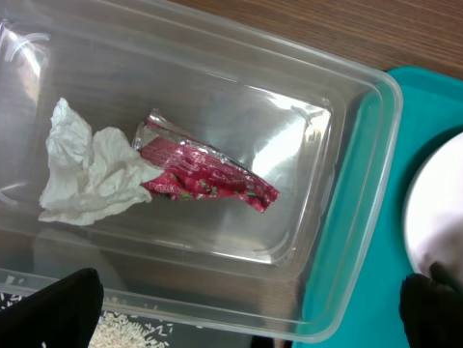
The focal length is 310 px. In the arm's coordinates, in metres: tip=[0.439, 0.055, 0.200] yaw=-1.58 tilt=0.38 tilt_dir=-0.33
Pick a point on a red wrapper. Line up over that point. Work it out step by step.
Red wrapper: pixel (204, 175)
Spot straight below the gripper: (225, 196)
Error right in the image ≈ -0.018 m
Error up in the image ≈ 0.018 m
Image right, in the arm's axes = (cos(yaw), sin(yaw)) = (cos(-1.58), sin(-1.58)) = (-0.009, -1.000)
Image up, in the arm's axes = (-sin(yaw), cos(yaw)) = (1.000, -0.009)
Move = error right × image right + error up × image up = -0.018 × (-0.009, -1.000) + 0.018 × (1.000, -0.009) = (0.018, 0.018) m
New position = tip + move = (0.439, 0.055) + (0.018, 0.018) = (0.457, 0.073) m
Length of the move = √(0.018² + 0.018²) = 0.025 m
Lined up already (within 0.02 m)? 0.025 ≥ 0.02, so no
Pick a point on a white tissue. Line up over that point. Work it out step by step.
White tissue: pixel (100, 170)
Spot straight below the gripper: (225, 196)
Error right in the image ≈ -0.096 m
Error up in the image ≈ 0.023 m
Image right, in the arm's axes = (cos(yaw), sin(yaw)) = (cos(-1.58), sin(-1.58)) = (-0.009, -1.000)
Image up, in the arm's axes = (-sin(yaw), cos(yaw)) = (1.000, -0.009)
Move = error right × image right + error up × image up = -0.096 × (-0.009, -1.000) + 0.023 × (1.000, -0.009) = (0.024, 0.096) m
New position = tip + move = (0.439, 0.055) + (0.024, 0.096) = (0.463, 0.151) m
Length of the move = √(0.024² + 0.096²) = 0.099 m
Lined up already (within 0.02 m)? 0.099 ≥ 0.02, so no
